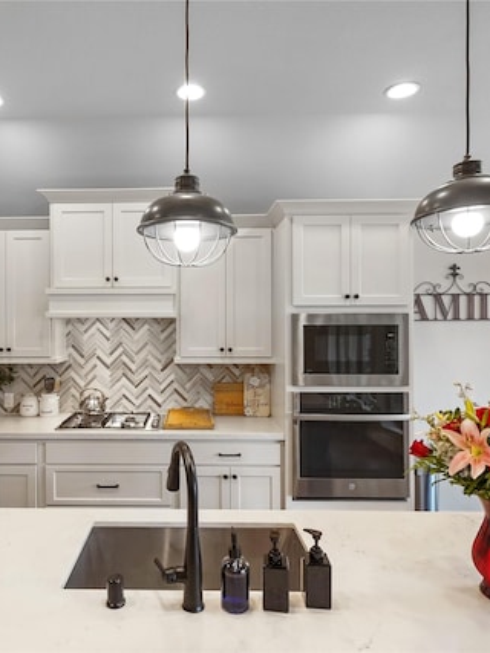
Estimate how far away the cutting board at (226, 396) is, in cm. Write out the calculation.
Endpoints: (228, 381), (228, 415)
Real span ≈ 25.0 cm
Span in pixels = 415 - 381 = 34 px
Focal length ≈ 440 px
Depth = focal length * real span / span in pixels = 440 * 25.0 / 34 = 323.5 cm
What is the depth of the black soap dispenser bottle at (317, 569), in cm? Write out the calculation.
Endpoints: (317, 529), (316, 609)
Real span ≈ 18.7 cm
Span in pixels = sqrt((317 - 316)^2 + (609 - 529)^2) = 80 px
Depth = focal length * real span / span in pixels = 440 * 18.7 / 80 = 102.8 cm
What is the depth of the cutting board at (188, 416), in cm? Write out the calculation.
Endpoints: (164, 418), (213, 418)
Real span ≈ 33.7 cm
Span in pixels = 213 - 164 = 49 px
Depth = focal length * real span / span in pixels = 440 * 33.7 / 49 = 302.6 cm
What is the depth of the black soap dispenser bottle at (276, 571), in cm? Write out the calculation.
Endpoints: (276, 530), (276, 612)
Real span ≈ 19.1 cm
Span in pixels = 612 - 530 = 82 px
Depth = focal length * real span / span in pixels = 440 * 19.1 / 82 = 102.5 cm
